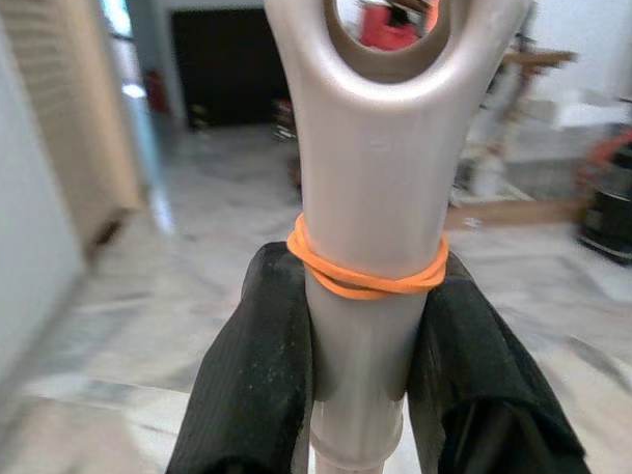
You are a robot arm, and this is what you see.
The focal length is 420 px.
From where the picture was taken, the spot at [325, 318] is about 6.8 cm away.
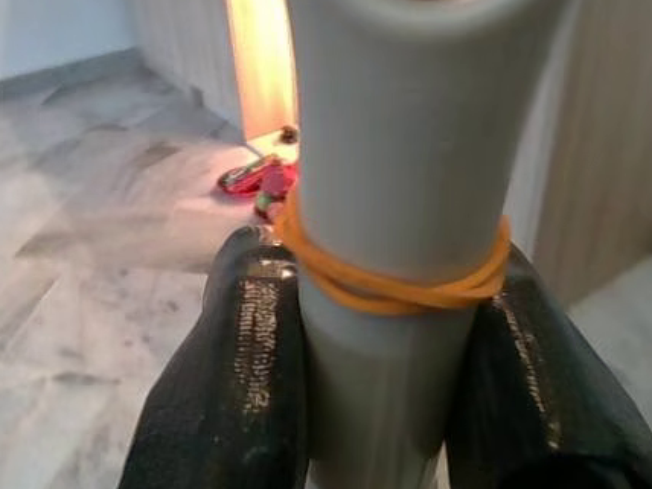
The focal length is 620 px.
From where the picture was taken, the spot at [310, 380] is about 7.4 cm away.
